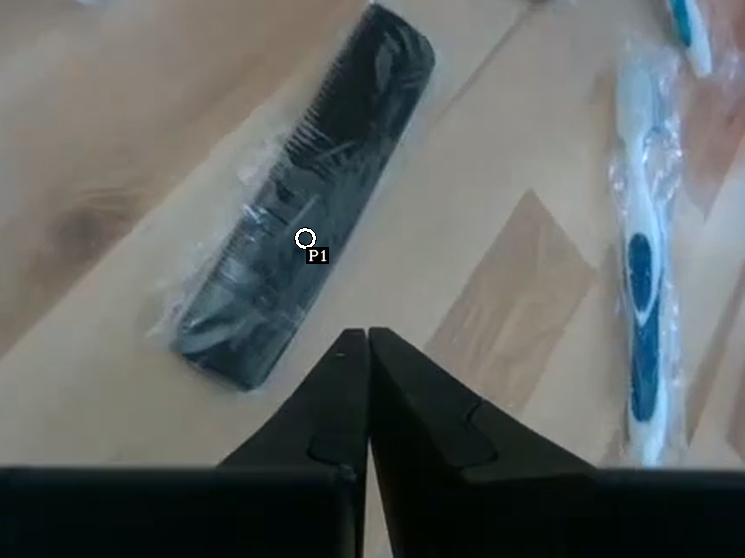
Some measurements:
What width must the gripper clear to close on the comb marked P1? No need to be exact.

~3cm

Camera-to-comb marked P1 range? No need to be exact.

~16cm

